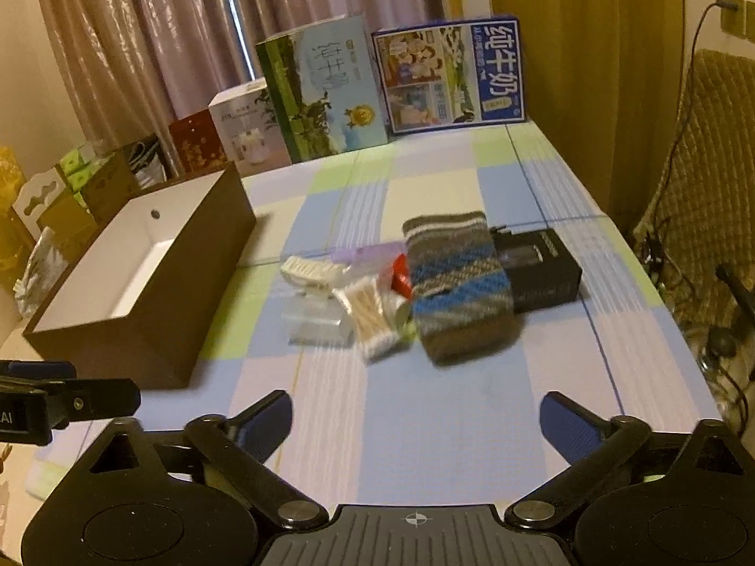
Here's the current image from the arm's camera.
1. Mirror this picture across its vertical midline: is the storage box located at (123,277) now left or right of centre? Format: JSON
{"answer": "right"}
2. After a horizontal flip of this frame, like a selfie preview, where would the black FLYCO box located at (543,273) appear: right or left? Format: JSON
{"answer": "left"}
